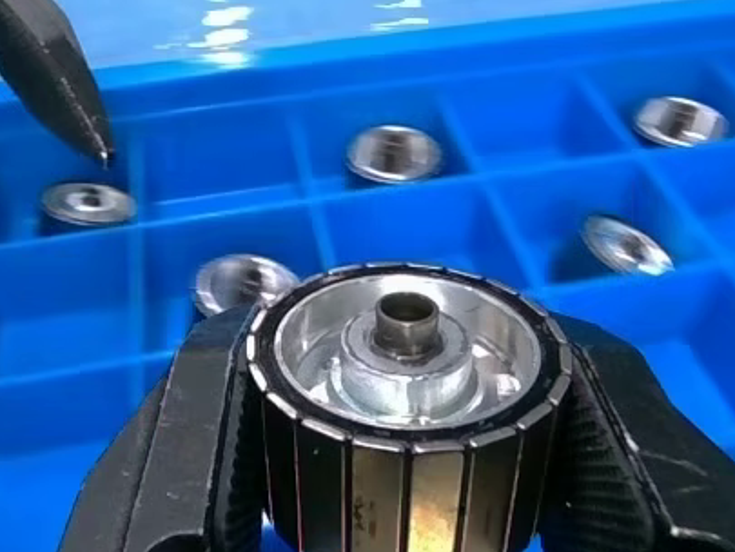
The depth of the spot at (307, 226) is 20.9 cm.
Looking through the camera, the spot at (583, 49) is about 24.6 cm away.
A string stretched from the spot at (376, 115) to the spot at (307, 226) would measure 5.5 cm.
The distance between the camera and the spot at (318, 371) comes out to 8.2 cm.
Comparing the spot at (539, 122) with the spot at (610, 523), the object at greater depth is the spot at (539, 122).
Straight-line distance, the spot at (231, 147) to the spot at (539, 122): 10.8 cm.
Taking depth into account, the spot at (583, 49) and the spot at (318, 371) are 20.2 cm apart.
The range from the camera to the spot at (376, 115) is 24.1 cm.
